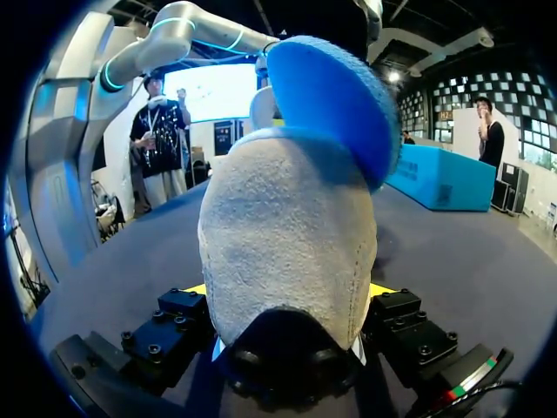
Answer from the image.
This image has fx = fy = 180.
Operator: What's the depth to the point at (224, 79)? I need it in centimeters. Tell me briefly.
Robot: About 142.8 cm.
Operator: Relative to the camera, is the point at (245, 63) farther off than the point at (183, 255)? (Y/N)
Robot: Y
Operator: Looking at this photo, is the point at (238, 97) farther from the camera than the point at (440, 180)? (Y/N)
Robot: Y
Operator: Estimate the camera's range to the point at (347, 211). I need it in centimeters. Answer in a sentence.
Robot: That's 6.2 cm.
